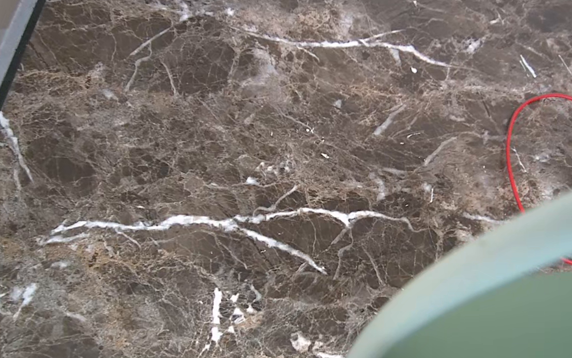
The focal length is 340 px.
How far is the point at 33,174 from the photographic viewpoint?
332 mm

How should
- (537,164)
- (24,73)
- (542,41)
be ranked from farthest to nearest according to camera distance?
(24,73)
(542,41)
(537,164)

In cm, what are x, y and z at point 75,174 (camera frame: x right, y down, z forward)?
(-17.5, -0.2, 32.8)

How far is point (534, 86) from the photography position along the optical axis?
0.300 metres

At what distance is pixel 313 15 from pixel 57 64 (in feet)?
0.789

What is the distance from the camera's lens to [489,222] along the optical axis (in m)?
0.274

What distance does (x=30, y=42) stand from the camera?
366mm

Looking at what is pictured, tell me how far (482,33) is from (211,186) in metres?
0.303

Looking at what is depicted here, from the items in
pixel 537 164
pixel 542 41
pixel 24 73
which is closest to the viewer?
pixel 537 164

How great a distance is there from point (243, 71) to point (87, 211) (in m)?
0.176

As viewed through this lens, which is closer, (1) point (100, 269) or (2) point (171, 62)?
(1) point (100, 269)

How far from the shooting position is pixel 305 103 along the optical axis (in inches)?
12.67

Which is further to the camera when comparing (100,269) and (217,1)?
(217,1)

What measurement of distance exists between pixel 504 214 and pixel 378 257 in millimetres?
124

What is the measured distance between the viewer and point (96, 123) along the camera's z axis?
0.338 meters

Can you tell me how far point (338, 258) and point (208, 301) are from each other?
0.112 m

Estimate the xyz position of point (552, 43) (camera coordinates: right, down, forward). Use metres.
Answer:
(0.277, -0.133, 0.309)

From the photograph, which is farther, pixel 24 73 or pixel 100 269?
pixel 24 73

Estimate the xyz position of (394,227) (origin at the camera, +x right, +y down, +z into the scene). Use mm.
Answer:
(97, 40, 284)

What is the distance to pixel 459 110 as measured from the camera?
303 millimetres

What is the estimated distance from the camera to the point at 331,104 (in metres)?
0.319

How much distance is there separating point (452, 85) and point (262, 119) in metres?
0.188

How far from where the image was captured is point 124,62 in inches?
13.81
